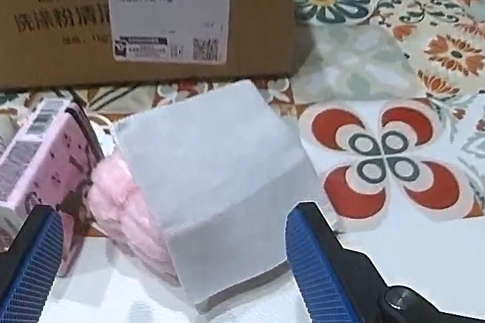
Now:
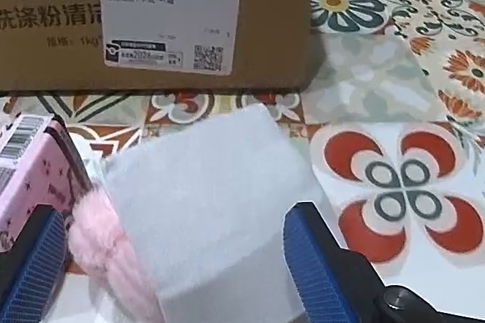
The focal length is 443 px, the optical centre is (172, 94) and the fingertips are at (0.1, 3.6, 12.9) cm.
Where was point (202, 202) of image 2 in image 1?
[200, 157]
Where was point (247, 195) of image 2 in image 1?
[239, 152]
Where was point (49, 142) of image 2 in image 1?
[69, 120]
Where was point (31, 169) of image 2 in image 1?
[55, 141]
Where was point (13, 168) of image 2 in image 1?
[40, 141]
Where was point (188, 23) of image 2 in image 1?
[186, 19]
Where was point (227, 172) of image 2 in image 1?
[219, 134]
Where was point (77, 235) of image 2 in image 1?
[95, 193]
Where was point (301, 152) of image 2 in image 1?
[290, 126]
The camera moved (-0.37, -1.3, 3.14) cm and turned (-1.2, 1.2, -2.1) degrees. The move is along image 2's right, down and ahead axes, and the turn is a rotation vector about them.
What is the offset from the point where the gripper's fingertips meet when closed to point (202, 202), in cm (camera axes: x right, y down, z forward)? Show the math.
Same point in image 1: (200, 157)
Lens distortion: small
With the camera's turn undone = (200, 157) rotated by (1.2, -1.2, 2.1) degrees = (188, 148)
Disparity in y = 148 - 202 = -54 px
Pixels from centre = 148 - 94 = 54 px
Depth = (focal length × move down - pixels from centre × move ahead) / disparity = (443 × (-1.3) - 54 × 3.14) / (-54) = (-575.9 - 169.56) / (-54) = -745.46 / (-54) = 13.8 cm
Right of the camera = (x - centre x) × depth / focal length = (202 - 172) × 13.8 / 443 = 0.9 cm
Down from the camera = (y - centre y) × depth / focal length = (202 - 94) × 13.8 / 443 = 3.4 cm
Offset = (right, down, depth) - fingertips = (0.9, 3.4, 13.8) - (0.1, 3.6, 12.9) = (0.8, -0.2, 0.9) cm
Would closing now pinch that exact spot? maybe
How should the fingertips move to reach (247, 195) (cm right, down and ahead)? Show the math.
Same point in image 1: (239, 152)
Lens distortion: small
With the camera's turn undone = (239, 152) rotated by (1.2, -1.2, 2.1) degrees = (227, 145)
Disparity in y = 145 - 195 = -50 px
Pixels from centre = 145 - 94 = 51 px
Depth = (focal length × move down - pixels from centre × move ahead) / disparity = (443 × (-1.3) - 51 × 3.14) / (-50) = (-575.9 - 160.14) / (-50) = -736.04 / (-50) = 14.7 cm
Right of the camera = (x - centre x) × depth / focal length = (247 - 172) × 14.7 / 443 = 2.5 cm
Down from the camera = (y - centre y) × depth / focal length = (195 - 94) × 14.7 / 443 = 3.4 cm
Offset = (right, down, depth) - fingertips = (2.5, 3.4, 14.7) - (0.1, 3.6, 12.9) = (2.4, -0.2, 1.8) cm
Would closing now pinch that exact spot? no
